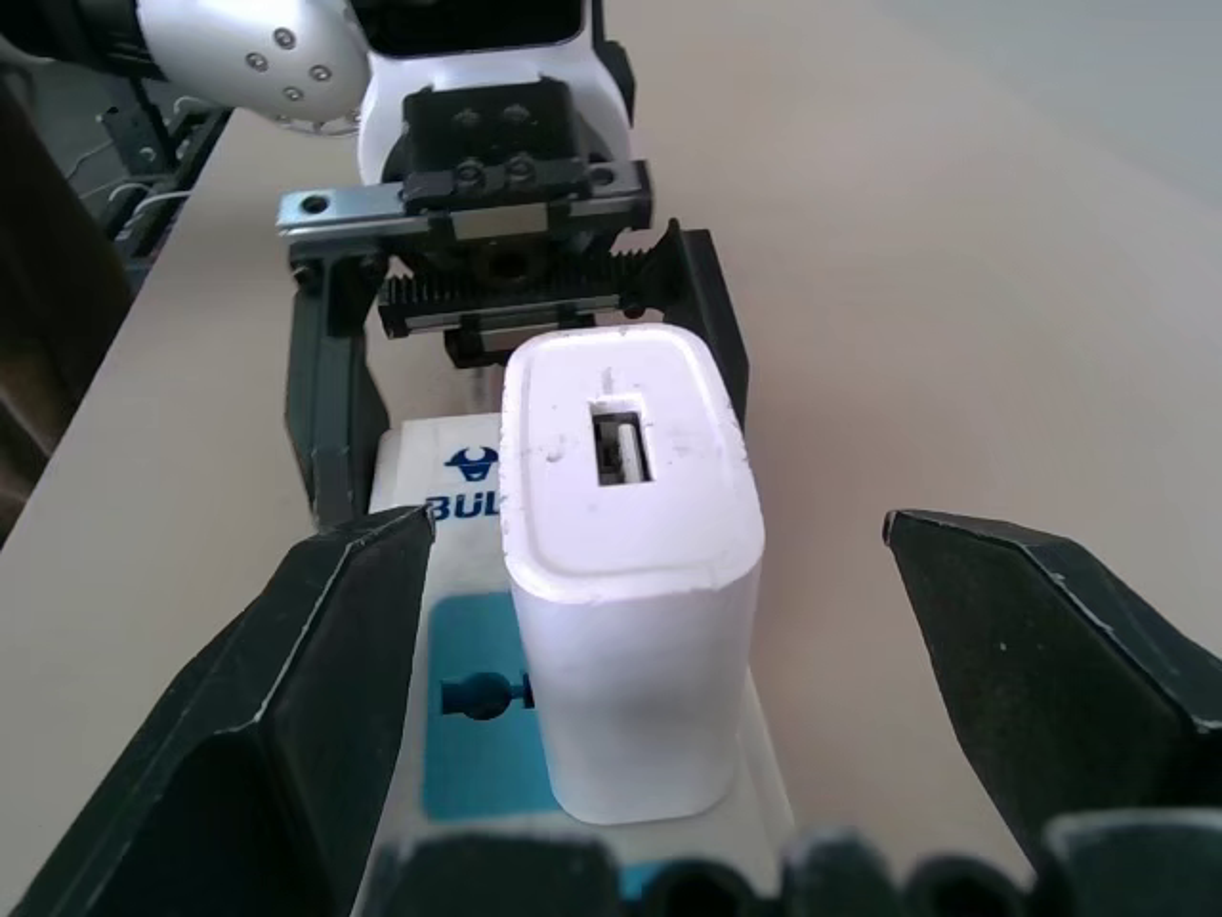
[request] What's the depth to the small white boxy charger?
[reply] 3.2 inches
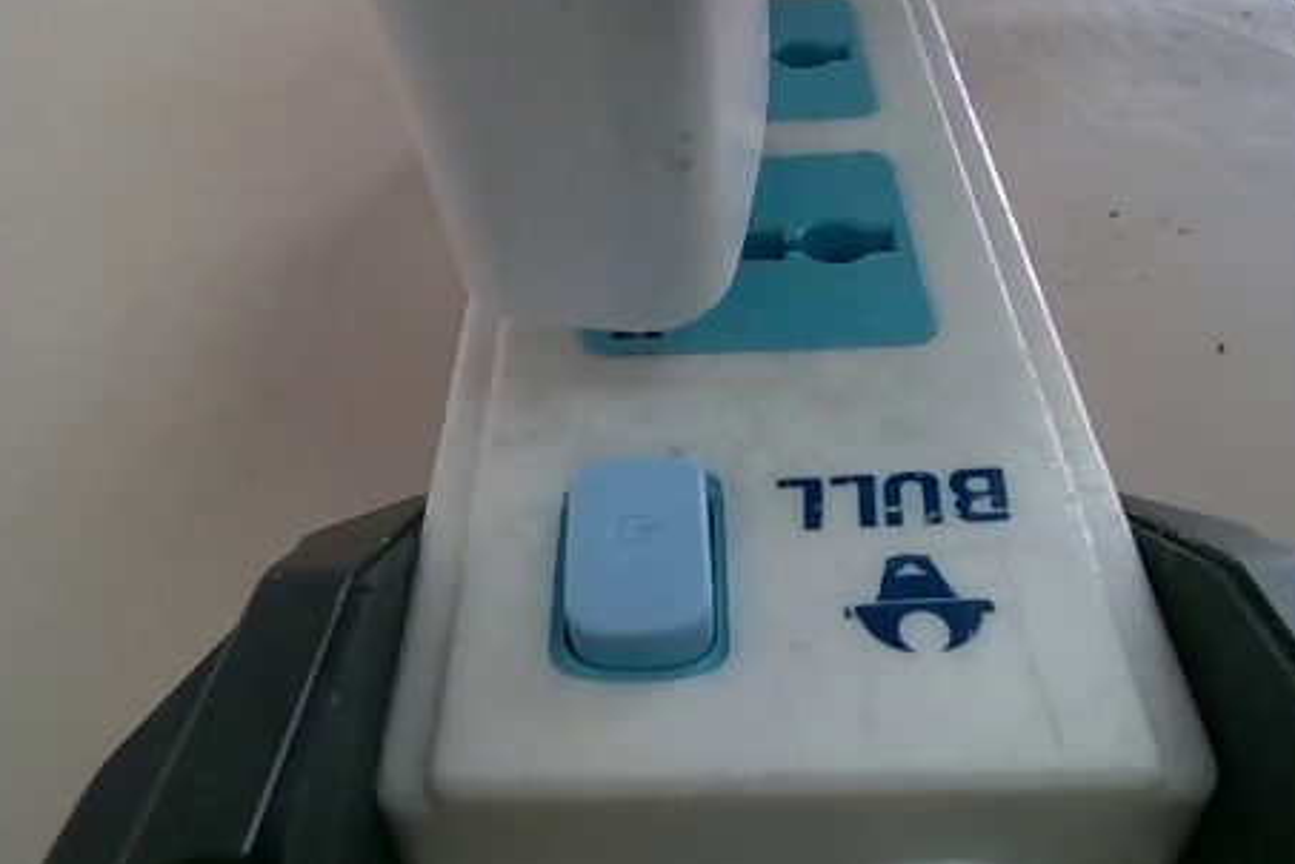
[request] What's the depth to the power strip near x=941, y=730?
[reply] 2.9 inches
